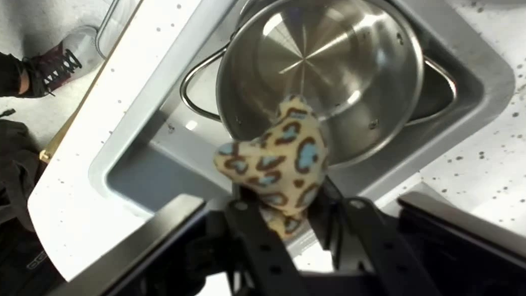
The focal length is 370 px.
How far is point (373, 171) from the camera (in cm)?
26.3
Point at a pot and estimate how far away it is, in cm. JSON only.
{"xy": [324, 63], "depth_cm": 25.9}
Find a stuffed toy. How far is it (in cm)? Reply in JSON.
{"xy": [284, 162], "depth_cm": 13.5}
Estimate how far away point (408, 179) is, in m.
0.26
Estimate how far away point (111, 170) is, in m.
0.31
